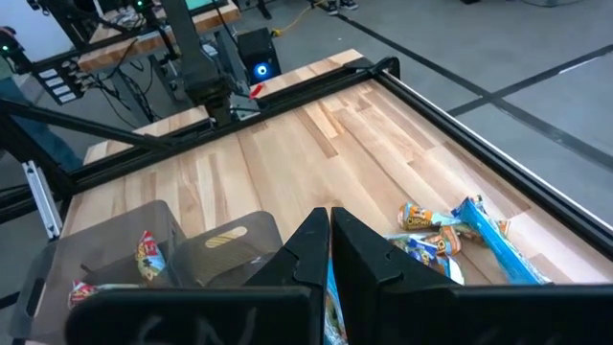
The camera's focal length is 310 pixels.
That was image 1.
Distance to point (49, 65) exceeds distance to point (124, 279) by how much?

96.3 cm

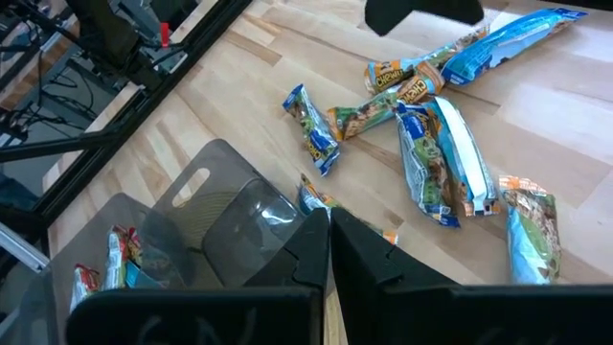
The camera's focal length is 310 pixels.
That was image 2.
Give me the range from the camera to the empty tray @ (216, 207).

38.9 cm

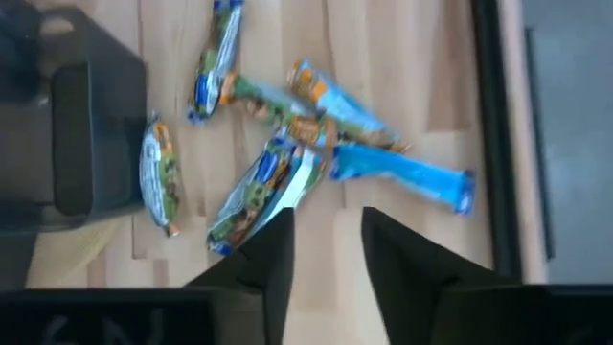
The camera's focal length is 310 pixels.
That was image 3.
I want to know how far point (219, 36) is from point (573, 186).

121.7 cm

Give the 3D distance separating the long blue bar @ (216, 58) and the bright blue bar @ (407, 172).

21.4 cm

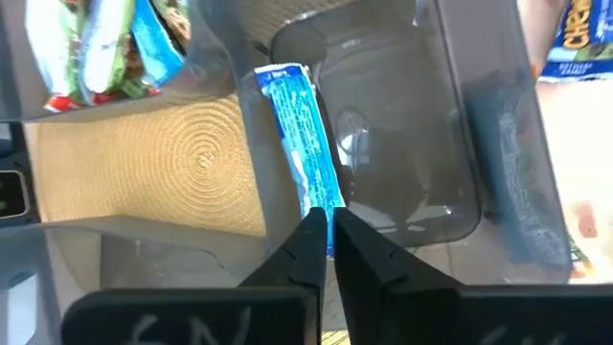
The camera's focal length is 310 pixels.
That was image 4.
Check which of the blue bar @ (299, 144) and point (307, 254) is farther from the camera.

the blue bar @ (299, 144)

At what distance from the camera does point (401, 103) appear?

21.0 cm

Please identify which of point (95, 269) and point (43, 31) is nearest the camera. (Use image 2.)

point (95, 269)

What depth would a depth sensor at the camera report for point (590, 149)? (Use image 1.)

150.7 cm

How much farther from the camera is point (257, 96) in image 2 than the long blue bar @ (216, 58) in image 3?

16.8 cm

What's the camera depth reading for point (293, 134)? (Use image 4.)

19.8 cm

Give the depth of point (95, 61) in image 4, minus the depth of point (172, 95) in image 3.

-12.3 cm

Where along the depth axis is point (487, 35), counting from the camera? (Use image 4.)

19.9 cm

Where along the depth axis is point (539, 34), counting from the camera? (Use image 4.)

19.1 cm

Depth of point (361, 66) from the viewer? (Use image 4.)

21.5 cm

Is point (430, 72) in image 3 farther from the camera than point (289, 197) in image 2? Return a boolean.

false

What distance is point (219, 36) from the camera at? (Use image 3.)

31.0 cm

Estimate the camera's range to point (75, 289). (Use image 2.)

39.1 cm

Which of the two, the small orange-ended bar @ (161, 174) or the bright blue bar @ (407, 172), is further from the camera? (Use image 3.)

the small orange-ended bar

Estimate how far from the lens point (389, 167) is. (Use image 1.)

52.8 cm

